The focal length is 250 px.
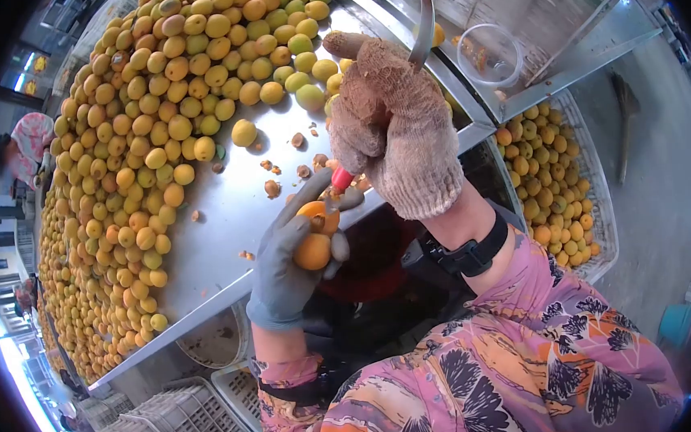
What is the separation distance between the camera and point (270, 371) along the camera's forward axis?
0.237m

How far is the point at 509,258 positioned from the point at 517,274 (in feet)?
0.070

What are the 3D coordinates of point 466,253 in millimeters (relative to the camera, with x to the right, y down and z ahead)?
(104, 32, 194)

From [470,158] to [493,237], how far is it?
1.612ft

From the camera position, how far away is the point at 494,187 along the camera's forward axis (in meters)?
0.513

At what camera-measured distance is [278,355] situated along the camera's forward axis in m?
0.244

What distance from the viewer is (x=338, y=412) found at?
211 mm

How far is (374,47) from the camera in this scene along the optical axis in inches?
4.56

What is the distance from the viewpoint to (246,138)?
1.182ft

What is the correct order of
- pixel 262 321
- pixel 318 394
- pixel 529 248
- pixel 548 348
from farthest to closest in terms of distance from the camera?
pixel 318 394 > pixel 262 321 > pixel 529 248 > pixel 548 348

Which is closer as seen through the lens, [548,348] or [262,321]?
[548,348]

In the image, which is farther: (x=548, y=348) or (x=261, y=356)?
(x=261, y=356)

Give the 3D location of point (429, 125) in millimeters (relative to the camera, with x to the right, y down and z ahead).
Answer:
(49, -53, 133)

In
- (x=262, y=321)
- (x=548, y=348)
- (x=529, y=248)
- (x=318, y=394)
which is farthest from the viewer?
(x=318, y=394)

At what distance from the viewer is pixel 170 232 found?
1.398ft

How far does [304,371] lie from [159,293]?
40.5 centimetres

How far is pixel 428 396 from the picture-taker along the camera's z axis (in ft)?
0.618

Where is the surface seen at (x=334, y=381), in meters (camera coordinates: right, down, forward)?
(-0.017, 0.218, 0.277)

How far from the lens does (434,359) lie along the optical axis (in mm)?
220

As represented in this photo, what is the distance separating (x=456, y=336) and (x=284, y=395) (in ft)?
0.713

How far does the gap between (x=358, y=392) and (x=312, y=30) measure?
0.547 metres

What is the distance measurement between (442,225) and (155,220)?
49.2cm
